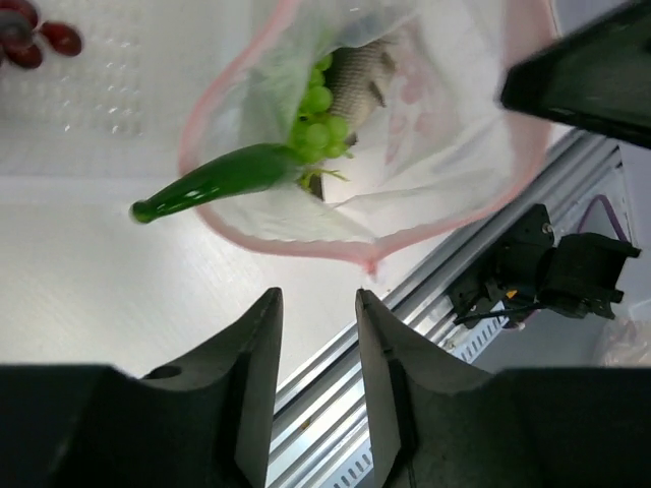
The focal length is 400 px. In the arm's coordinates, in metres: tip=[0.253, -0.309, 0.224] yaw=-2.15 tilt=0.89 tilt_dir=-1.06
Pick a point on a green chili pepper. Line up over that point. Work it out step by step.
Green chili pepper: pixel (260, 167)
Where the gripper would land: (199, 245)
Offset right in the picture ≈ 0.007 m
Offset up in the picture ≈ 0.056 m
Picture right, in the arm's axes = (cos(yaw), sin(yaw)) = (cos(-2.15), sin(-2.15)) = (-0.547, -0.837)
Picture up, in the arm's axes = (-sin(yaw), cos(yaw)) = (0.837, -0.547)
Move = offset right × picture right + offset up × picture up = 0.007 × (-0.547, -0.837) + 0.056 × (0.837, -0.547) = (0.043, -0.036) m
Target = tip + move = (0.253, -0.309) + (0.043, -0.036) = (0.296, -0.345) m
Distance to move = √(0.043² + (-0.036)²) = 0.056 m
Lined up before moving (within 0.02 m)? 0.056 ≥ 0.02, so no
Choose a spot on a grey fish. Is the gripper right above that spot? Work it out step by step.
Grey fish: pixel (360, 73)
Where the gripper would land: (199, 245)
Offset right in the picture ≈ 0.131 m
Offset up in the picture ≈ 0.149 m
Picture right, in the arm's axes = (cos(yaw), sin(yaw)) = (cos(-2.15), sin(-2.15)) = (-0.547, -0.837)
Picture up, in the arm's axes = (-sin(yaw), cos(yaw)) = (0.837, -0.547)
Move = offset right × picture right + offset up × picture up = 0.131 × (-0.547, -0.837) + 0.149 × (0.837, -0.547) = (0.053, -0.191) m
Target = tip + move = (0.253, -0.309) + (0.053, -0.191) = (0.306, -0.500) m
Distance to move = √(0.053² + (-0.191)²) = 0.198 m
Lined up (within 0.02 m)? 0.198 ≥ 0.02, so no
